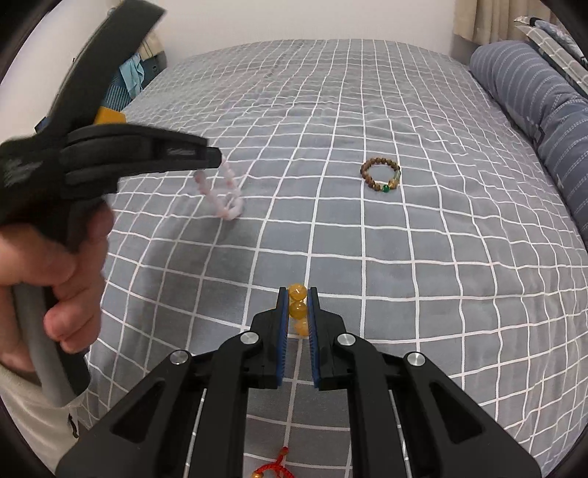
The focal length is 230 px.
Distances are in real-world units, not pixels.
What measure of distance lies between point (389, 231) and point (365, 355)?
17.0 centimetres

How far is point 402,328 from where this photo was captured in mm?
165

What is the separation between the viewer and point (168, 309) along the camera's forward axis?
0.190 metres

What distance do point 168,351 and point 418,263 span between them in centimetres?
25.3

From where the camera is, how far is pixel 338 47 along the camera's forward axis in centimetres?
62.2

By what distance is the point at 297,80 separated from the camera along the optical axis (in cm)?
50.8

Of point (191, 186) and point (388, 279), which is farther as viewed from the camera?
point (191, 186)

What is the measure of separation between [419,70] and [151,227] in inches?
33.88

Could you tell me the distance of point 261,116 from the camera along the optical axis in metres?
0.397

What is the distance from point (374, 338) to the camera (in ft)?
0.537

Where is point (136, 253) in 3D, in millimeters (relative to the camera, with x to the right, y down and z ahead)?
(-205, 17, 228)

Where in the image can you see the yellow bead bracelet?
(298, 307)

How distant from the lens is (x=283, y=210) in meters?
0.244

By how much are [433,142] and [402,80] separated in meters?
0.354

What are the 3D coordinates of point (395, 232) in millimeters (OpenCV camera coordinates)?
(96, -8, 215)

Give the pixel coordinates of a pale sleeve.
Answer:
(33, 416)

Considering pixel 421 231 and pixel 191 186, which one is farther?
pixel 191 186

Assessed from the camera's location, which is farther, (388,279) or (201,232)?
(201,232)

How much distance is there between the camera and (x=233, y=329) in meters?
0.177
